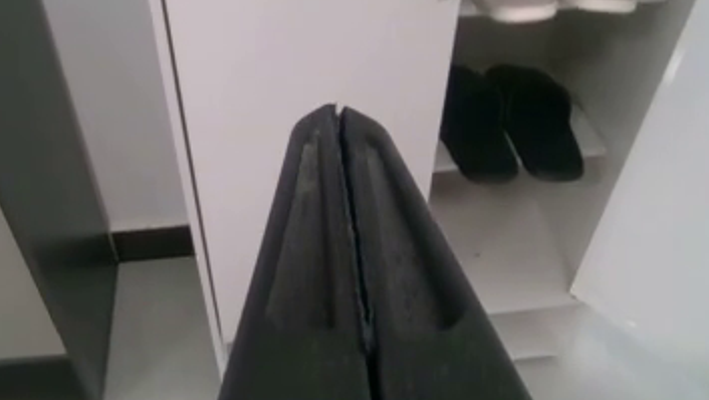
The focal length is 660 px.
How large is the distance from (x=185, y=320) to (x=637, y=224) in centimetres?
69.2

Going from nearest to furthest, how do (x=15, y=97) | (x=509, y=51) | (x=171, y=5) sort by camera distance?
(x=171, y=5), (x=15, y=97), (x=509, y=51)

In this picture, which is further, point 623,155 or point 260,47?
point 623,155

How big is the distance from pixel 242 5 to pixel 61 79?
17.98 inches

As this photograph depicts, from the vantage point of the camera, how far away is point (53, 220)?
80.8 cm

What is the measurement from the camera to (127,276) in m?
1.125

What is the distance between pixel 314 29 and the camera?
0.583 m

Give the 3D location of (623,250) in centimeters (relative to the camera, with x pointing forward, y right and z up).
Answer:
(86.2, 33.7, -6.2)

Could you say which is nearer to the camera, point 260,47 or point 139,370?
point 260,47

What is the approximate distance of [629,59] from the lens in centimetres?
77.9

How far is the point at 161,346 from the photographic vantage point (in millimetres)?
1041

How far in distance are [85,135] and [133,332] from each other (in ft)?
1.091

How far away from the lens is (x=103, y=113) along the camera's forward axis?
0.948 meters

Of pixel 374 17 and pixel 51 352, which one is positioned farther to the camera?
pixel 51 352

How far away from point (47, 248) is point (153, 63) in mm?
295

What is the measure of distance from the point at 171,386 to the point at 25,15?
0.585 m

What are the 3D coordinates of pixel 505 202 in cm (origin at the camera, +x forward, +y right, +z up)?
(108.1, 24.0, -0.2)

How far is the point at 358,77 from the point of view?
24.80 inches

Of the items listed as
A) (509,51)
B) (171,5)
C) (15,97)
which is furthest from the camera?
(509,51)

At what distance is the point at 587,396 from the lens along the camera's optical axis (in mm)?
1044

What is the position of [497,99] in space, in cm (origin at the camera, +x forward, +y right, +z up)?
(87.8, 18.7, 13.4)

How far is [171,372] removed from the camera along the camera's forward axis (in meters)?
1.015

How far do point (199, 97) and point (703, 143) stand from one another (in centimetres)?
52.4
